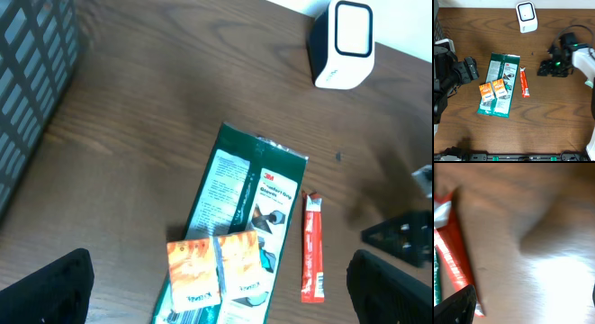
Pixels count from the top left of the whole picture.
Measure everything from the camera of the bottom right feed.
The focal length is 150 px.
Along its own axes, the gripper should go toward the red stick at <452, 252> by 7.4cm left and 0.7cm up.
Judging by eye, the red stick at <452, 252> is 13.5cm from the camera.
